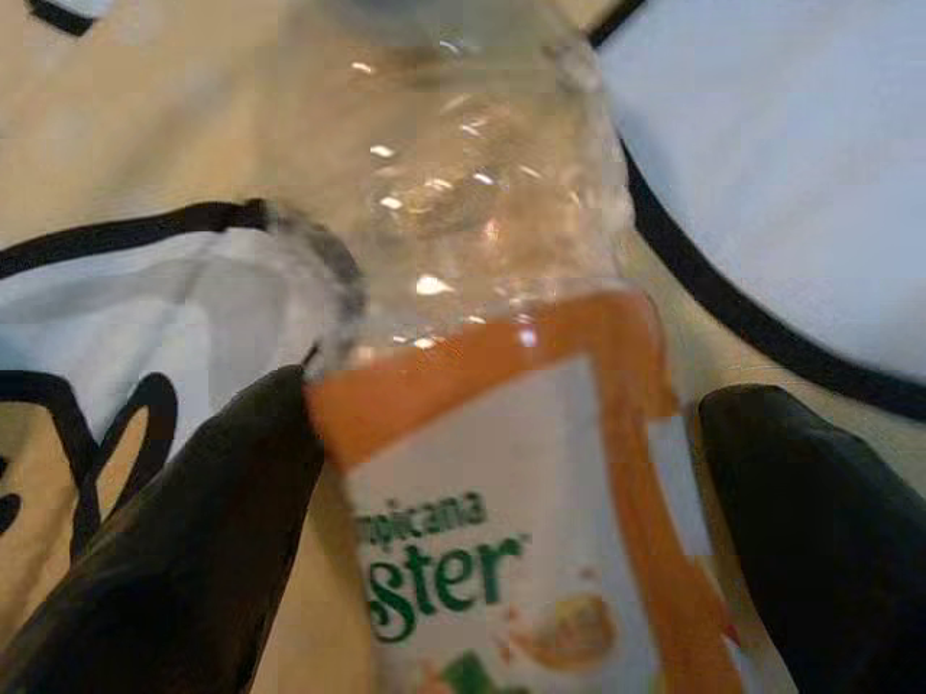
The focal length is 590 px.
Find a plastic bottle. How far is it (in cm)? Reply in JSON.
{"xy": [494, 408], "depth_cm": 6.8}
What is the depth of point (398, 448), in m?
0.070
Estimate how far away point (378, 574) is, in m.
0.071
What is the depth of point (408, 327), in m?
0.074
